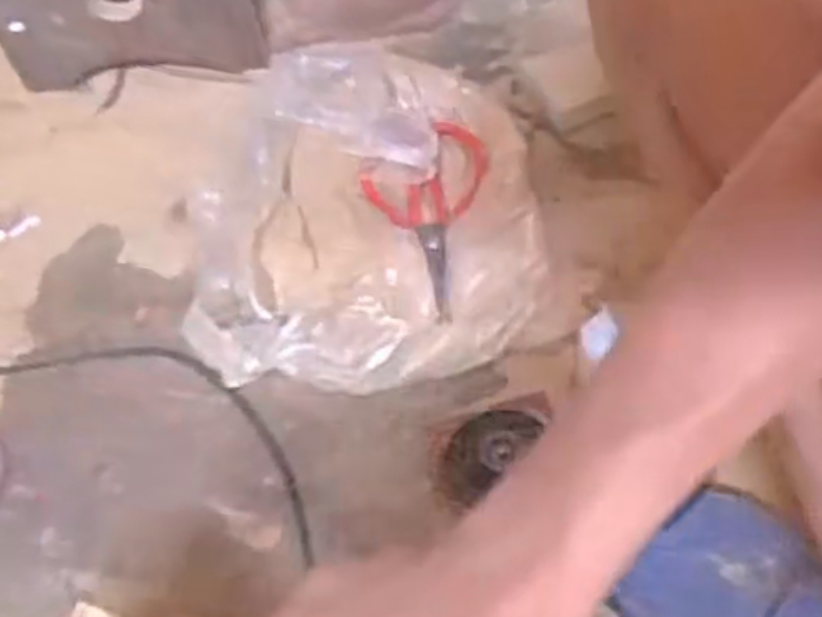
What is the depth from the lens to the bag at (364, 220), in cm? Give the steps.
Edges: (194, 222), (543, 222)
Actual span parallel to the image plane ≈ 27.4 cm
Span in pixels = 543 - 194 = 349 px
Focal length ≈ 1050 px
Distance from the camera = focal length * actual span / span in pixels = 1050 * 27.4 / 349 = 82.4 cm
